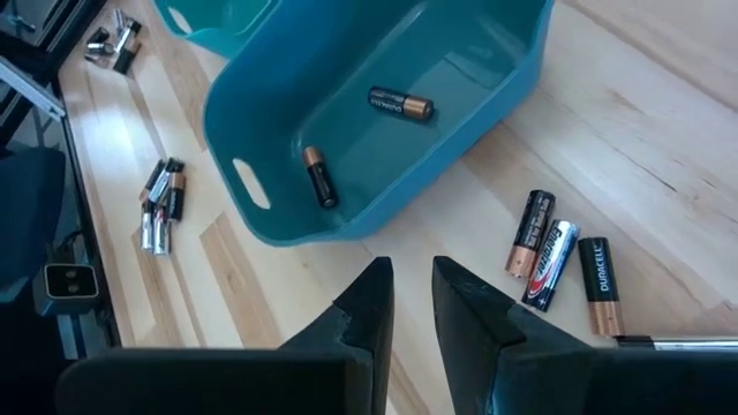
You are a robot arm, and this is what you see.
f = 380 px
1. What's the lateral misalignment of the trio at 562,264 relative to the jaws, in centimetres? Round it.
right 9 cm
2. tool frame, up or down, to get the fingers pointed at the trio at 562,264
down
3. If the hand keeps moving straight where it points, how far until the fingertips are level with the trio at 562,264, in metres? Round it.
roughly 0.08 m
